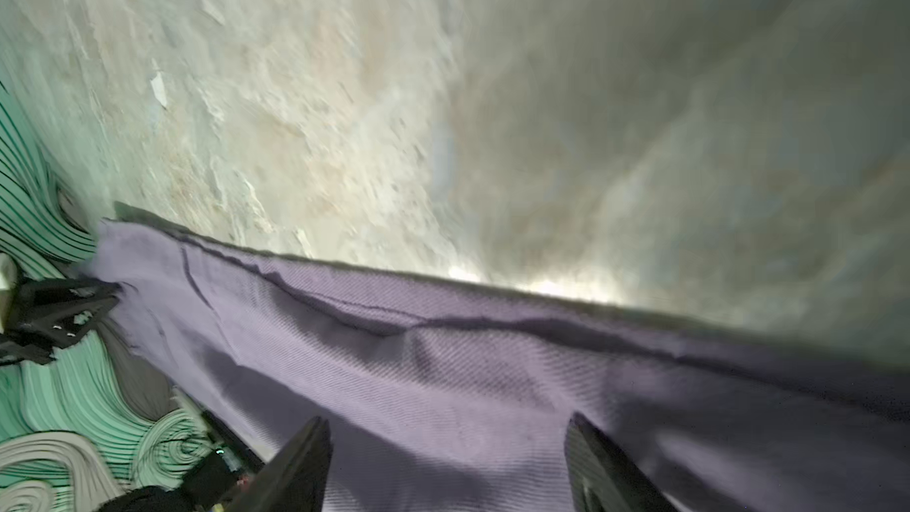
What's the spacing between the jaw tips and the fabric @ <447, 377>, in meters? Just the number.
0.020
